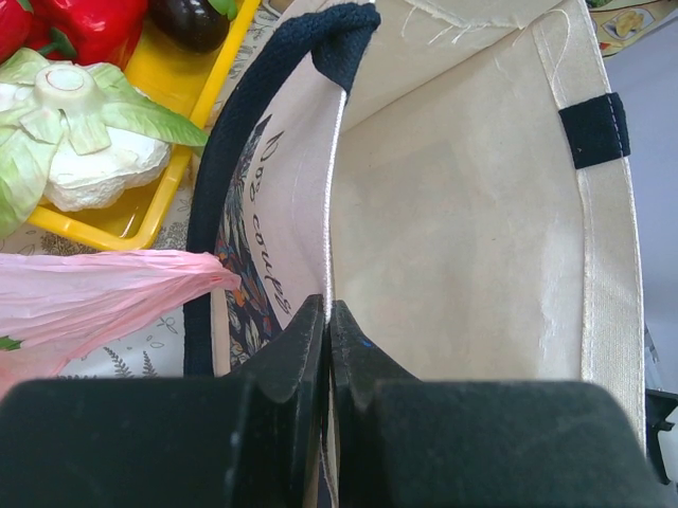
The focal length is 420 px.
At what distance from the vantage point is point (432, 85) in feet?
0.944

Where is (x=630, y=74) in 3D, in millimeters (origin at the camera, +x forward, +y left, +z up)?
(564, -413, 252)

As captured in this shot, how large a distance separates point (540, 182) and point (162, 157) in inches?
9.77

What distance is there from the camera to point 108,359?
0.315m

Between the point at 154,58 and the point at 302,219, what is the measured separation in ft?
1.034

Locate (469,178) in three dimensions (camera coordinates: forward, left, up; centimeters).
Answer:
(29.5, -9.9, 5.7)

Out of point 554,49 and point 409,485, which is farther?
point 554,49

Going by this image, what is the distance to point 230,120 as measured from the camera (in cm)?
16.0

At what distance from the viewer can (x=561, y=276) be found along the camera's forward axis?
250 mm

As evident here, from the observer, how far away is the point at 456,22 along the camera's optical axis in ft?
0.750

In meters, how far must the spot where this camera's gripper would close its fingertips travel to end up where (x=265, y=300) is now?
0.033

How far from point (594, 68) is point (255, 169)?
19.3 cm

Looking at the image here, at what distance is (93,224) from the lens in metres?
0.297

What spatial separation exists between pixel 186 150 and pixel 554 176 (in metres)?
0.251

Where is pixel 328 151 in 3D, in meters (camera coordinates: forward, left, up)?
(0.128, 0.001, 0.033)

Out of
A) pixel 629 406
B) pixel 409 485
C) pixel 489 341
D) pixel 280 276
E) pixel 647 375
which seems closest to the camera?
pixel 409 485

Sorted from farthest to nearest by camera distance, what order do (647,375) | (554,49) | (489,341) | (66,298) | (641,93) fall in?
(647,375) → (641,93) → (489,341) → (554,49) → (66,298)

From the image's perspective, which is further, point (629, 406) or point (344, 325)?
point (629, 406)

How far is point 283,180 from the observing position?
0.482 feet

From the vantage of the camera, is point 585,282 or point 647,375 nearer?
point 585,282

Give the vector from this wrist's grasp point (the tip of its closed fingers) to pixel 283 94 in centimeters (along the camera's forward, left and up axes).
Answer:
(0.0, 1.6, 7.7)

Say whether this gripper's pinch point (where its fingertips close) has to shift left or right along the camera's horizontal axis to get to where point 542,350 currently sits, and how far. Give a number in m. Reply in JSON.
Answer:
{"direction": "right", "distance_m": 0.129}

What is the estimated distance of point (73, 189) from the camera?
0.252 metres

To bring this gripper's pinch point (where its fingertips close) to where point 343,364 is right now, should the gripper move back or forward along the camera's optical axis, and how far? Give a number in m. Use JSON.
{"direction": "back", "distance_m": 0.063}

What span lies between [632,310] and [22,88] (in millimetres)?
381

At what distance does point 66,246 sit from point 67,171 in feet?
0.289

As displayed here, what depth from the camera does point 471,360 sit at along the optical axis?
28.3 cm
